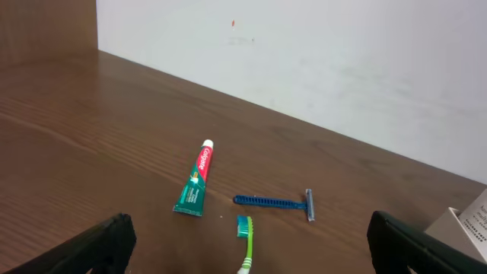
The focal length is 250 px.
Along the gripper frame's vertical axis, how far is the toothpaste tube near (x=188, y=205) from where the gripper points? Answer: 0.131 m down
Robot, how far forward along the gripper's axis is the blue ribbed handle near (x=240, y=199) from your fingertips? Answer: 0.192 m
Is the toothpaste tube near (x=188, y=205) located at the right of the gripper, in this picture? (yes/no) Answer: no
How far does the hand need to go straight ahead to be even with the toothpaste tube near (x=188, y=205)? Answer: 0.159 m
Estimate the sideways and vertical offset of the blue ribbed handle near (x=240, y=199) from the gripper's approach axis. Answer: 0.006 m to the left, 0.148 m down
